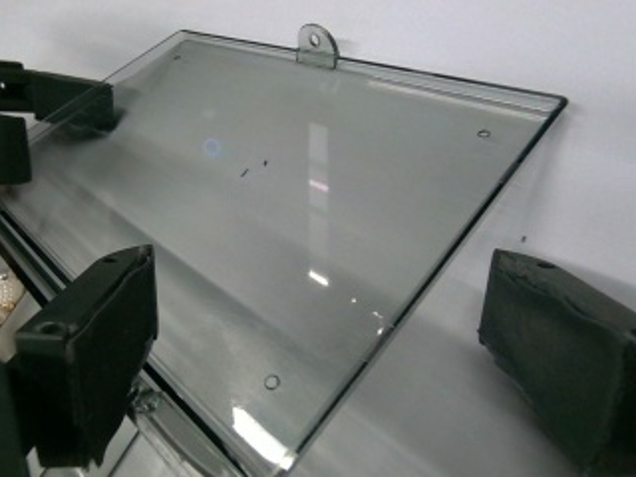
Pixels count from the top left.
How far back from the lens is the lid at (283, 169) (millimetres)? 157 mm
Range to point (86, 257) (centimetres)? 17.2 cm
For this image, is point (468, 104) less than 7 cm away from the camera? No
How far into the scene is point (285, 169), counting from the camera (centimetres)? 15.6 cm
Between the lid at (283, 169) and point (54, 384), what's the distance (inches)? 4.4 in
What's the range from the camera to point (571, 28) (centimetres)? 13.7 cm
